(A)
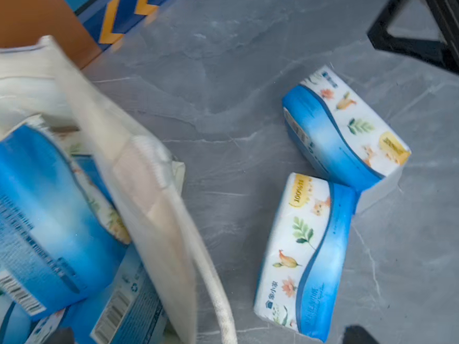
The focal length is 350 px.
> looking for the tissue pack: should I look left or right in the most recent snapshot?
Right.
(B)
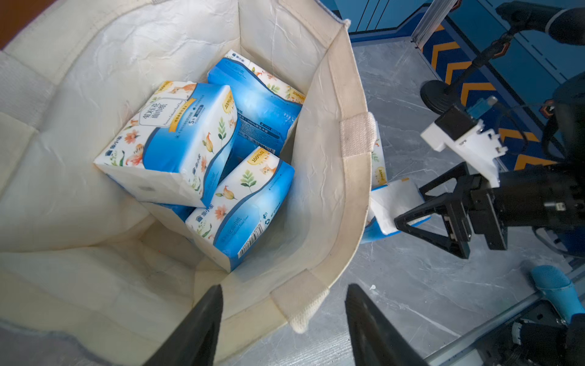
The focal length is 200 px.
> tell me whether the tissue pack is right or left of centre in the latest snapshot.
Left.
